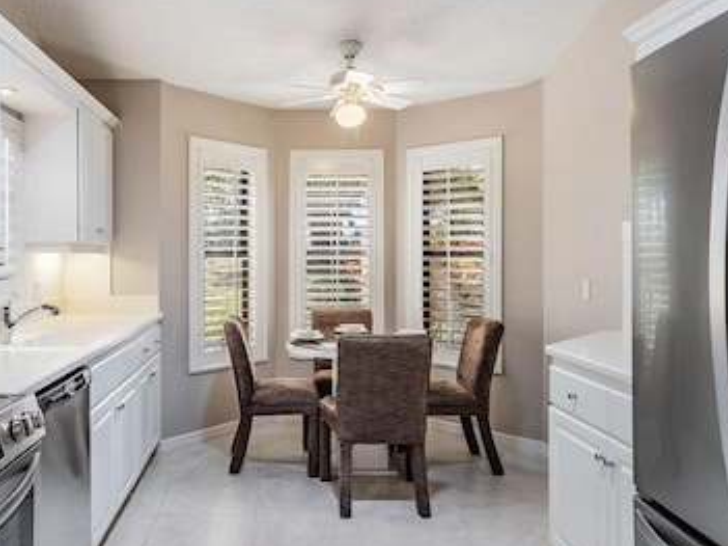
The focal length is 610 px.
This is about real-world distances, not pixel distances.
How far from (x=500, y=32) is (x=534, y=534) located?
2778mm

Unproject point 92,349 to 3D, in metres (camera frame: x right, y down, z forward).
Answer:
(-1.14, 0.32, 2.38)

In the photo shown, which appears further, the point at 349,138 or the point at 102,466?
the point at 349,138

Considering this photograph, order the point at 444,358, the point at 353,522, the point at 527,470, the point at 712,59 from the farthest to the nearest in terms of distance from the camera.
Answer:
the point at 444,358 > the point at 527,470 > the point at 353,522 > the point at 712,59

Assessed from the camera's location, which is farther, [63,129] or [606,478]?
[63,129]

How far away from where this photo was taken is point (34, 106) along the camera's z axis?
312cm

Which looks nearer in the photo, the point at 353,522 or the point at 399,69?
the point at 353,522

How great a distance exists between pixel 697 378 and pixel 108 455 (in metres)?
2.33

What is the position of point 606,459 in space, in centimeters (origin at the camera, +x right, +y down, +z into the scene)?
(81, 64, 221)

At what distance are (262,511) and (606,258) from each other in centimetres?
228

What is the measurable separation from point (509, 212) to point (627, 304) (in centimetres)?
162

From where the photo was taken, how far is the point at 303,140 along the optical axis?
5091mm

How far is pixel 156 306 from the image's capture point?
13.3ft

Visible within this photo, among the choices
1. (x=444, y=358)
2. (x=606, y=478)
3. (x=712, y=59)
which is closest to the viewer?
(x=712, y=59)

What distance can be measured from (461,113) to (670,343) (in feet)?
12.1

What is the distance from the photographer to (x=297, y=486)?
3.55 meters

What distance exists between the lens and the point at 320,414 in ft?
11.8

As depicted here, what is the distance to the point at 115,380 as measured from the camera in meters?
2.77

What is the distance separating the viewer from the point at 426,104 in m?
5.04

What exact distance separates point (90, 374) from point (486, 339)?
251 centimetres

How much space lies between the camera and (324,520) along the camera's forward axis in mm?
3110

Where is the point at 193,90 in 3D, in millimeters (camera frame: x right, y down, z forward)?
(-1273, -1349, 4368)

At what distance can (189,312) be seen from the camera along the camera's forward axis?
432 centimetres
